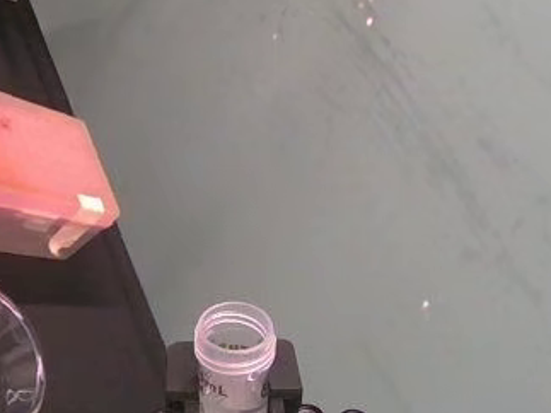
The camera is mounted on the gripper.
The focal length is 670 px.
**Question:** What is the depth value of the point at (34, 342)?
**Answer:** 17.4 centimetres

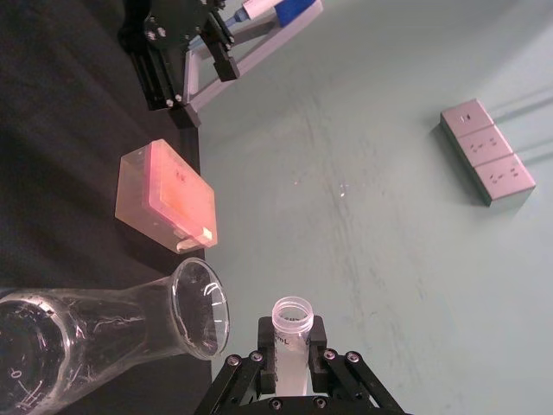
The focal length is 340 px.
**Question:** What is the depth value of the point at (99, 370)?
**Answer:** 15.6 centimetres

